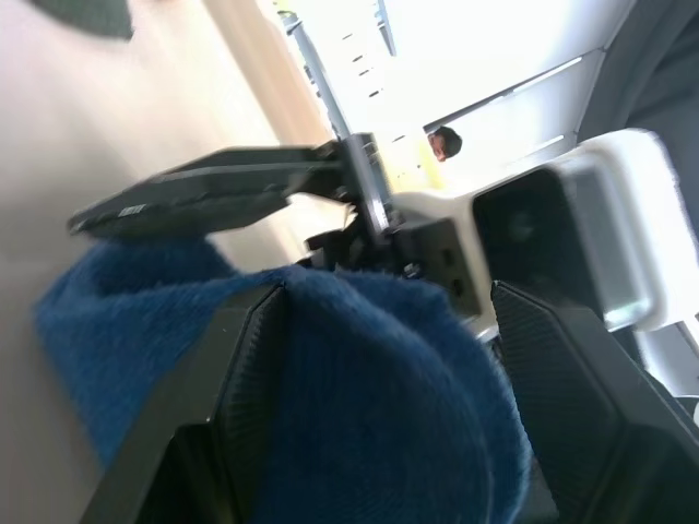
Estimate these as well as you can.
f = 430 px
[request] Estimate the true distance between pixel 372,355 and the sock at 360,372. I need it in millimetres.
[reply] 5 millimetres
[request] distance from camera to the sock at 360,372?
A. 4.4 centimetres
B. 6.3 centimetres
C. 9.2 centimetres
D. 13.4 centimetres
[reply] C
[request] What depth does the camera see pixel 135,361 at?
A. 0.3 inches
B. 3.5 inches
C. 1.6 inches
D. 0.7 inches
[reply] B
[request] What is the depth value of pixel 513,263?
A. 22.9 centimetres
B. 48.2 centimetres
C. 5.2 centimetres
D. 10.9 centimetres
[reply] D
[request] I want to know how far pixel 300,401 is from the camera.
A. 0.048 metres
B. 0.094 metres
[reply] B
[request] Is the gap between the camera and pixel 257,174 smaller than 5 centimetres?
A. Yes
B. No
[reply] B
